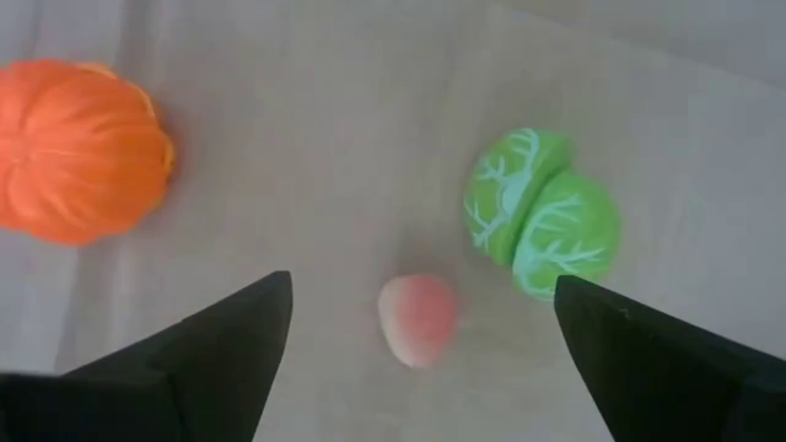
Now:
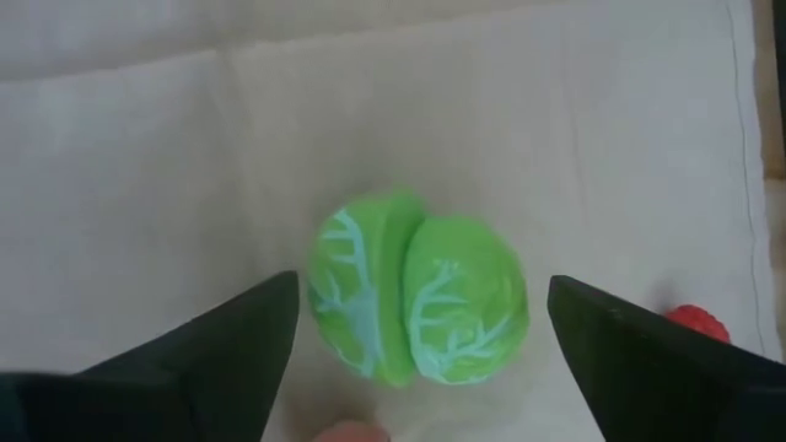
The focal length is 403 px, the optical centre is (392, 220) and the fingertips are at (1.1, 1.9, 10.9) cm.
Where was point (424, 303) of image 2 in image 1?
[546, 213]
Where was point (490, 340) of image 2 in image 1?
[579, 259]
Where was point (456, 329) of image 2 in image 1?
[560, 239]
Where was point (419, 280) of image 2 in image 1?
[552, 197]
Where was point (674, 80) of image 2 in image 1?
out of view
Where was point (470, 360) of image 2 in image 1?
[556, 269]
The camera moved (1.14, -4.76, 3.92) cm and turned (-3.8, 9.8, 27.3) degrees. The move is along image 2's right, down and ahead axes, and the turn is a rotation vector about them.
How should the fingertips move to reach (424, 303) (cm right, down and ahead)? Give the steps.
Same point in image 1: (546, 213)
Lens distortion: small
Without the rotation = (546, 213) rotated by (3.8, -9.8, -27.3) degrees = (449, 136)
Shift in y = 136 - 303 = -167 px
Pixels from centre = 136 - 220 = -84 px
Depth = (focal length × move down - pixels from centre × move ahead) / shift = (403 × (-4.76) - (-84) × 3.92) / (-167) = (-1918.28 - (-329.28)) / (-167) = -1589 / (-167) = 9.5 cm
Right of the camera = (x - centre x) × depth / focal length = (424 - 392) × 9.5 / 403 = 0.8 cm
Down from the camera = (y - centre y) × depth / focal length = (303 - 220) × 9.5 / 403 = 2.0 cm
From the fingertips = (right, down, depth) - fingertips = (0.8, 2.0, 9.5) - (1.1, 1.9, 10.9) = (-0.3, 0.1, -1.4) cm
Between the fingers? yes
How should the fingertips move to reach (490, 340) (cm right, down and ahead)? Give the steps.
Same point in image 1: (579, 259)
Lens distortion: small
Without the rotation = (579, 259) rotated by (3.8, -9.8, -27.3) degrees = (495, 162)
Shift in y = 162 - 340 = -178 px
Pixels from centre = 162 - 220 = -58 px
Depth = (focal length × move down - pixels from centre × move ahead) / shift = (403 × (-4.76) - (-58) × 3.92) / (-178) = (-1918.28 - (-227.36)) / (-178) = -1690.92 / (-178) = 9.5 cm
Right of the camera = (x - centre x) × depth / focal length = (490 - 392) × 9.5 / 403 = 2.3 cm
Down from the camera = (y - centre y) × depth / focal length = (340 - 220) × 9.5 / 403 = 2.8 cm
From the fingertips = (right, down, depth) - fingertips = (2.3, 2.8, 9.5) - (1.1, 1.9, 10.9) = (1.2, 0.9, -1.4) cm
Between the fingers? yes
